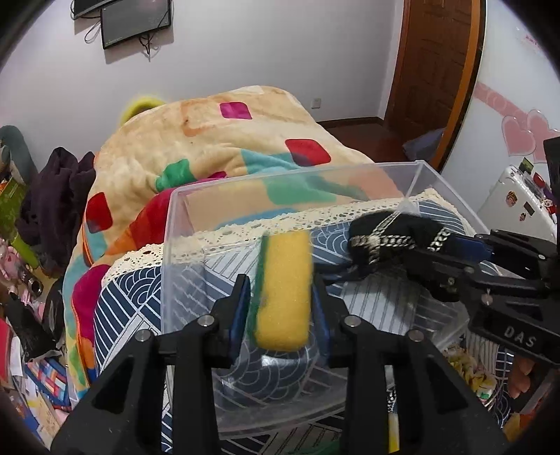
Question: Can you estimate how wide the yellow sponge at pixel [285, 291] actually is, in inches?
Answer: roughly 0.9 in

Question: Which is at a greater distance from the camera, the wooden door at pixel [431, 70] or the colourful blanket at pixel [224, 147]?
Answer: the wooden door

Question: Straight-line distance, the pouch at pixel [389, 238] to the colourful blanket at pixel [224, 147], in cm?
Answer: roughly 37.3 cm

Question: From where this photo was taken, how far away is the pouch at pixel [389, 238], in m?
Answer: roughly 0.139 m

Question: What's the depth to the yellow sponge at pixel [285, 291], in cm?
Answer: roughly 9.8 cm

